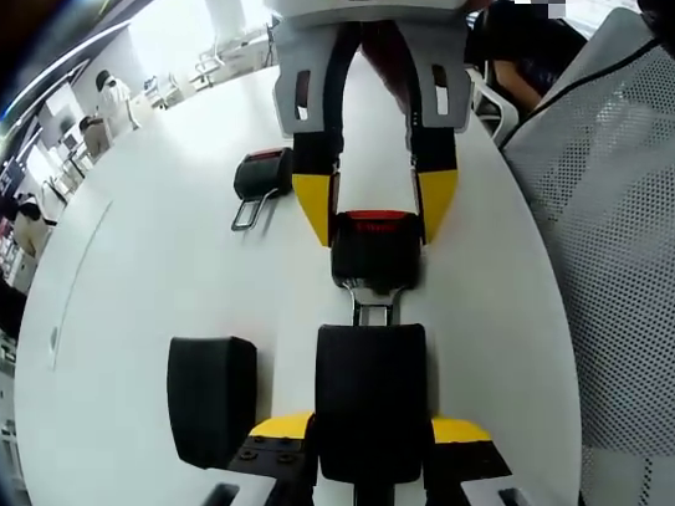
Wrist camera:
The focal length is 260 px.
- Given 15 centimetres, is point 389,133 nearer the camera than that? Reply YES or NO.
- NO
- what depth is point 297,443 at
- Approximately 7.2 centimetres.
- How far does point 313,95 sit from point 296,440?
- They're about 14.7 centimetres apart.
